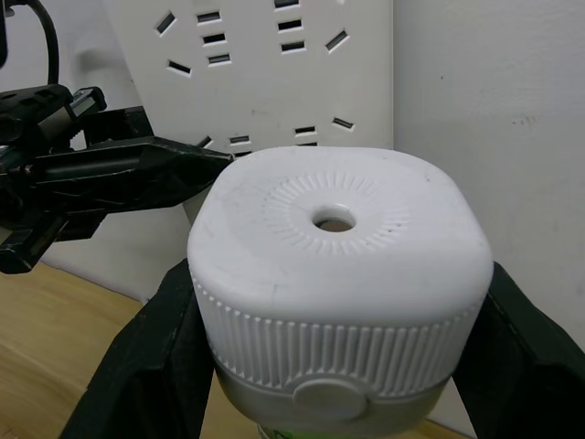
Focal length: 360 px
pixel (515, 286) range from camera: 0.073 m
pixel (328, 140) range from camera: 0.141 m
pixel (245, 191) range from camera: 0.077 m
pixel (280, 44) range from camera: 0.119 m
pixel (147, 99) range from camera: 0.132 m
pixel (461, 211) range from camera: 0.071 m
